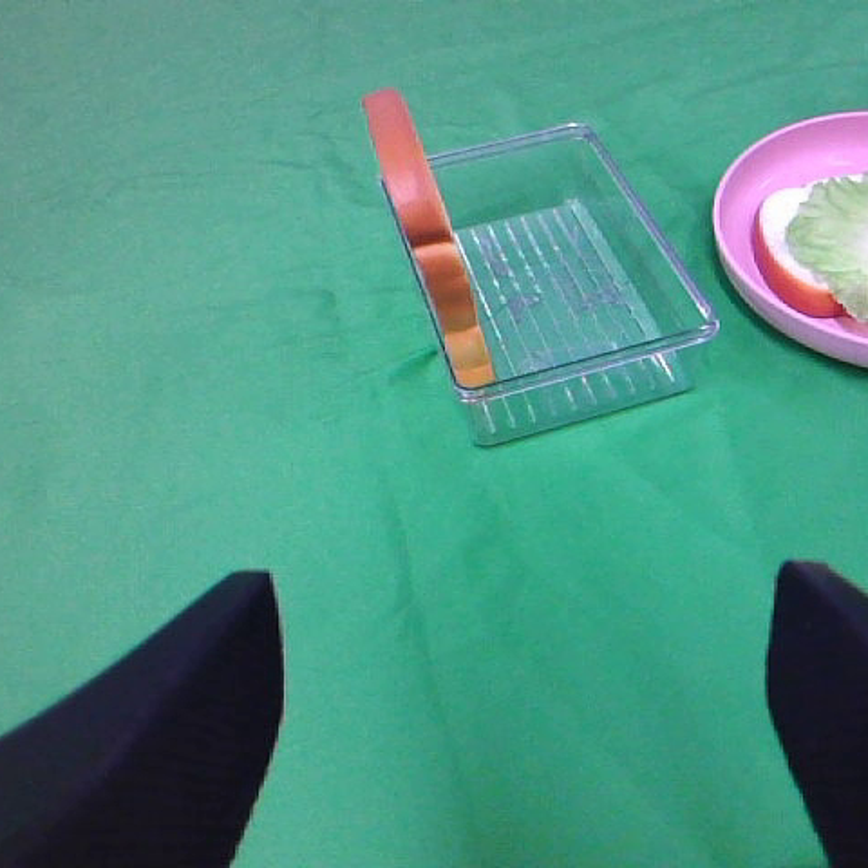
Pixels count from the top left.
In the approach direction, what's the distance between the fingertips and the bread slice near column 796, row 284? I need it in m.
approx. 0.369m
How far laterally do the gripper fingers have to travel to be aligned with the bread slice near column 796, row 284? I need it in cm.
15.4cm right
